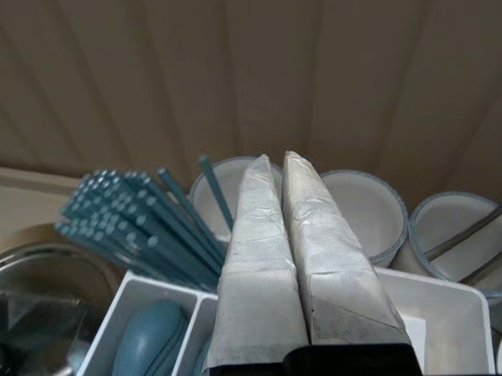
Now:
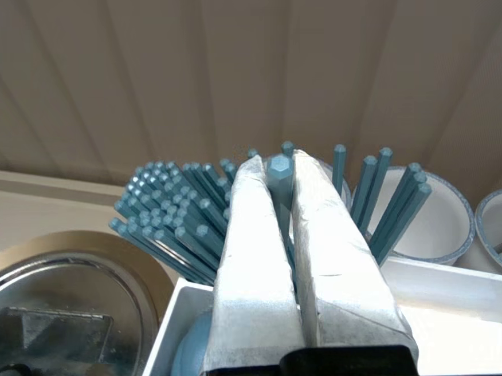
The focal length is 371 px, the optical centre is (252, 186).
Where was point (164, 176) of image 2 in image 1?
[106, 183]
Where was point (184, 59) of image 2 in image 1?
[140, 71]
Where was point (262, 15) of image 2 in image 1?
[202, 33]
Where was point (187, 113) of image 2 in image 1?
[150, 118]
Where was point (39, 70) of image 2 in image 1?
[15, 78]
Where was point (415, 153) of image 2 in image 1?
[364, 157]
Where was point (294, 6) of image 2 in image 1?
[229, 26]
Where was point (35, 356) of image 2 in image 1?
[18, 335]
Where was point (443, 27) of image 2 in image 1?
[365, 45]
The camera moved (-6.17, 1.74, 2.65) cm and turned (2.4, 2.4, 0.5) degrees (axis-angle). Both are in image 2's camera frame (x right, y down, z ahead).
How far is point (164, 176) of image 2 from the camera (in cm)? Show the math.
Match in image 1: (106, 183)
Lens distortion: small
Corrected for the turn = (106, 183) rotated by (-2.4, -2.4, -0.5) degrees = (88, 200)
Shift in x = 88 - 164 = -76 px
Pixels from centre = 88 - 252 = -164 px
Depth = (focal length * move right - pixels from centre * move ahead) / shift = (371 * (-6.17) - (-164) * 2.65) / (-76) = (-2289.07 - (-434.6)) / (-76) = -1854.47 / (-76) = 24.4 cm
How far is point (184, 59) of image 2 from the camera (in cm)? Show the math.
Match in image 1: (140, 71)
Lens distortion: small
Corrected for the turn = (140, 71) rotated by (-2.4, -2.4, -0.5) degrees = (123, 87)
Shift in x = 123 - 184 = -61 px
Pixels from centre = 123 - 252 = -129 px
Depth = (focal length * move right - pixels from centre * move ahead) / shift = (371 * (-6.17) - (-129) * 2.65) / (-61) = (-2289.07 - (-341.85)) / (-61) = -1947.22 / (-61) = 31.9 cm
